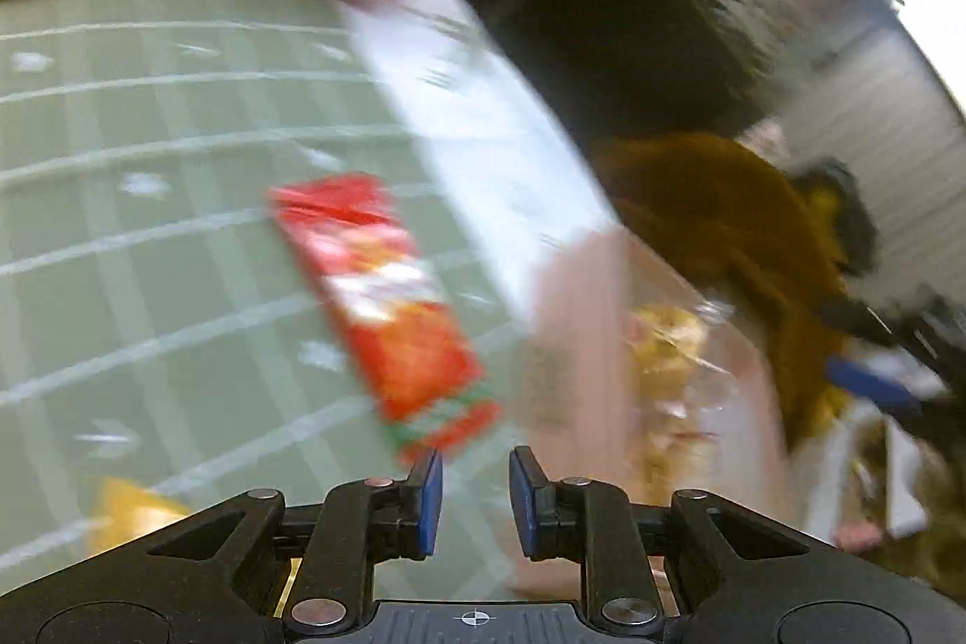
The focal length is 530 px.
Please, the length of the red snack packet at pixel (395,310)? 0.138 m end to end.
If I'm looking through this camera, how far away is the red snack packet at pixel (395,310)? Its depth is about 0.229 m.
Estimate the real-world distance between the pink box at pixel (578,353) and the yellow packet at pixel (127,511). Straight line: 0.213 m.
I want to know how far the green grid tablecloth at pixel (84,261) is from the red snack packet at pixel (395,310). The distance is about 0.132 m.
